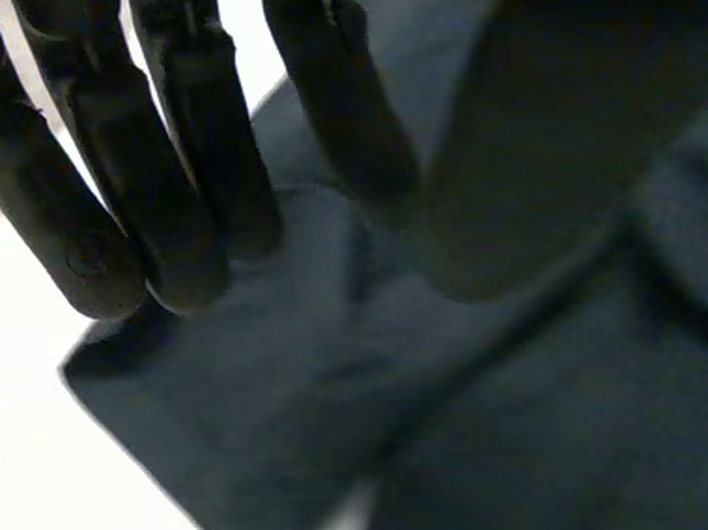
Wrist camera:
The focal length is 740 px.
Q1. what is distance of the point at (x=118, y=469) to the camera
A1. about 412 mm

Q2. what is distance of the point at (x=249, y=15) to the camera
A2. about 653 mm

Q3. what is distance of the point at (x=251, y=69) to the camera
A3. about 602 mm

Q4. what is distance of the point at (x=23, y=333) to the camera
A4. about 537 mm

Q5. what is distance of the point at (x=64, y=348) to the camera
A5. about 507 mm

Q6. Based on this photo, what's the distance between the point at (x=64, y=348) and the point at (x=249, y=15)?
A6. about 333 mm

